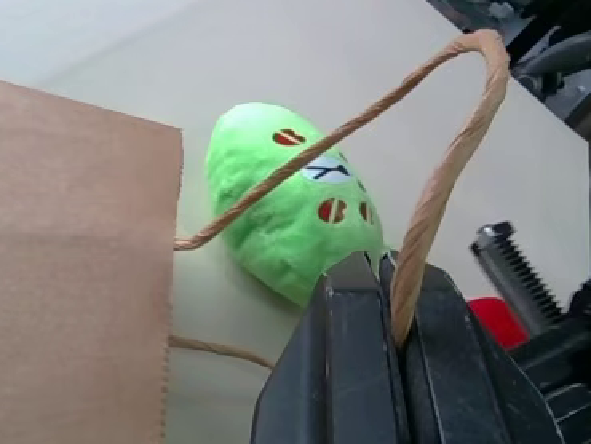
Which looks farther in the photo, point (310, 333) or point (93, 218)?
point (93, 218)

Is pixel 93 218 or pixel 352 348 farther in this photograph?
pixel 93 218

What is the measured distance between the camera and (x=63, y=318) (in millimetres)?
142

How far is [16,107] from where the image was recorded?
190 millimetres

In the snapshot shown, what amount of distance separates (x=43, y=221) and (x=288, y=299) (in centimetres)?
13.6

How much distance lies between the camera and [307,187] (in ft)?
0.775

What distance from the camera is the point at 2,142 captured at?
0.169 metres

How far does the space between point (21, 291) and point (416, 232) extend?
0.330 ft

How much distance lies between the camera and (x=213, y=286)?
0.256m

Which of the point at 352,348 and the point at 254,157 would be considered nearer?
the point at 352,348

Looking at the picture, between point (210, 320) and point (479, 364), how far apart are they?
0.187 metres

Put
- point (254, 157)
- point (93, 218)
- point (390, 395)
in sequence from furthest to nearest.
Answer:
1. point (254, 157)
2. point (93, 218)
3. point (390, 395)

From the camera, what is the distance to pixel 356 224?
0.785 feet

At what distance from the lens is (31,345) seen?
5.29 inches

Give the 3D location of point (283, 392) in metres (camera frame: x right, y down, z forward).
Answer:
(-0.001, 0.018, 0.065)

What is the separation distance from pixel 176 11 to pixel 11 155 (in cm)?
21.0

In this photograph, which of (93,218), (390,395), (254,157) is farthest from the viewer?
(254,157)

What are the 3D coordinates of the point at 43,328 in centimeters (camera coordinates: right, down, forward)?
(-5.5, 2.3, 13.8)

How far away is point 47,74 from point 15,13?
36 millimetres

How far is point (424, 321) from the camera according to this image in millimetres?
72

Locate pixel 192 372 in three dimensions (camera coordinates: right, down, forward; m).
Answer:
(-0.036, 0.054, 0.223)

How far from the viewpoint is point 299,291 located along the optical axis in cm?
24.1

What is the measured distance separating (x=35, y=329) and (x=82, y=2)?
0.731 ft
